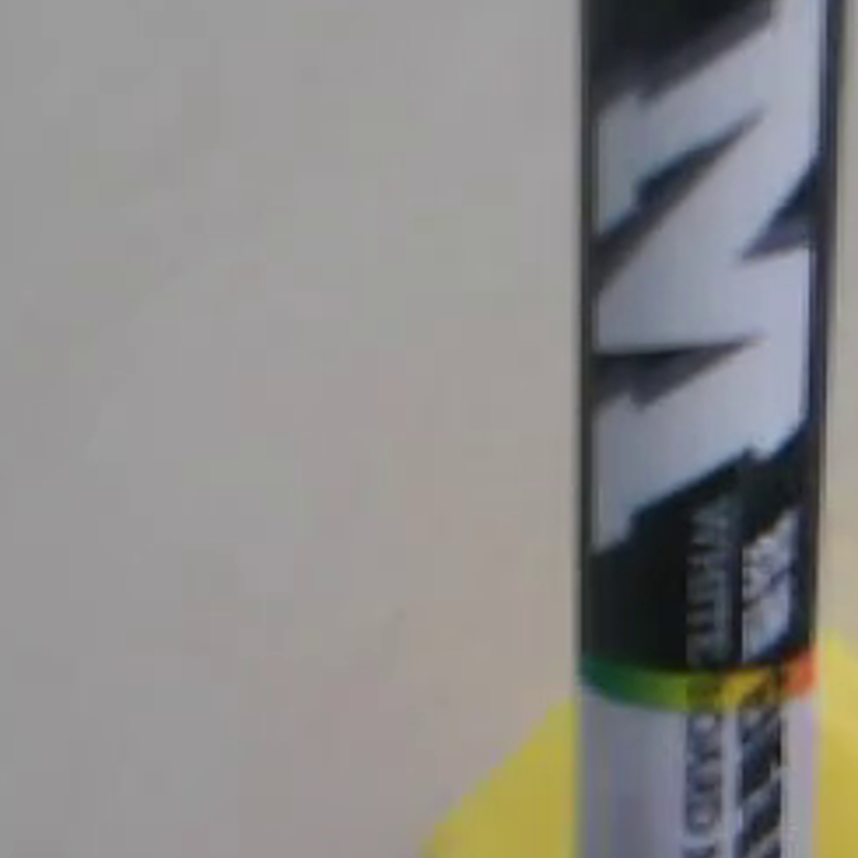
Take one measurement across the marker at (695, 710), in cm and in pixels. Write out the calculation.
Real size ≈ 1.4 cm
Edge pixels: (578, 709), (813, 711)
Size in the image = √((813 − 578)² + (711 − 709)²) = 235 px
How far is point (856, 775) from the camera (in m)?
0.245
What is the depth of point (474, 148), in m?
0.306
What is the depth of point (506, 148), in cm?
30.4
